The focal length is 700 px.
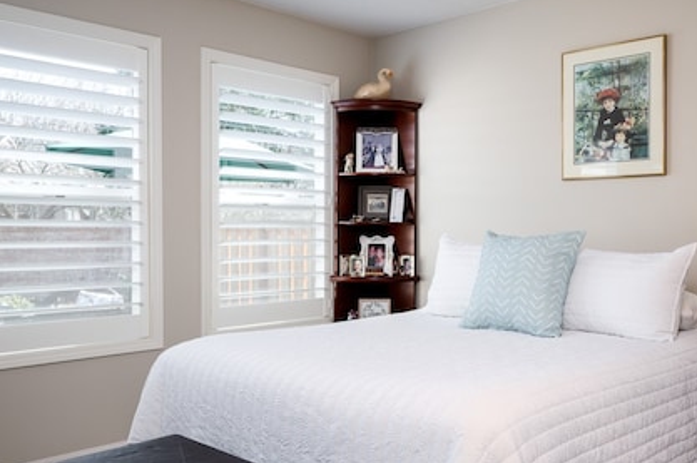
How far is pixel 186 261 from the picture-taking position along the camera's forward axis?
13.2 feet

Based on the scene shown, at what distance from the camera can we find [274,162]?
439cm

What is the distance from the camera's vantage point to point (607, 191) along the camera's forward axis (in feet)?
11.9

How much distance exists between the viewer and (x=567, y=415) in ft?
6.36

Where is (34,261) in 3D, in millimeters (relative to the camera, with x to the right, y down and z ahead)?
(-1466, 142, 3439)

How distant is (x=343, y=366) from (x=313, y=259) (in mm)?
2343

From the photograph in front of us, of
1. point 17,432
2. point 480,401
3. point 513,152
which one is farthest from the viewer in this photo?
point 513,152

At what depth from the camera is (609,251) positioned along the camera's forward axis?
11.3ft

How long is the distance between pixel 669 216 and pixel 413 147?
5.95 feet

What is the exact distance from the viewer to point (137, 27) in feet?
12.5

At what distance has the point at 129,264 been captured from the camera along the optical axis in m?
3.75

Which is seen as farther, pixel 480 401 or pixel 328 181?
pixel 328 181

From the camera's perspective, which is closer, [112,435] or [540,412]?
[540,412]

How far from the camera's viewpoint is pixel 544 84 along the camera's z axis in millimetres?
3946

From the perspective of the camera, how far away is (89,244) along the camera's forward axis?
3606 mm

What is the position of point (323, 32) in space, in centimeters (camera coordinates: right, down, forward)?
(-16, -131, 466)

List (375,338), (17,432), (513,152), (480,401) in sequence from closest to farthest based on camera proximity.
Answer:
(480,401) < (375,338) < (17,432) < (513,152)

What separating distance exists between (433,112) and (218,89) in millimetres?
1386

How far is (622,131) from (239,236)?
2.26 m

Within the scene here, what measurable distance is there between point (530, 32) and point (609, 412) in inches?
102

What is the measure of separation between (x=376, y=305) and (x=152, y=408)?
2.09 metres

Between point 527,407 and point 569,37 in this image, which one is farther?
point 569,37

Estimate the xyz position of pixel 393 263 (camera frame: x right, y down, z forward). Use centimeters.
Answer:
(30, 21, 465)
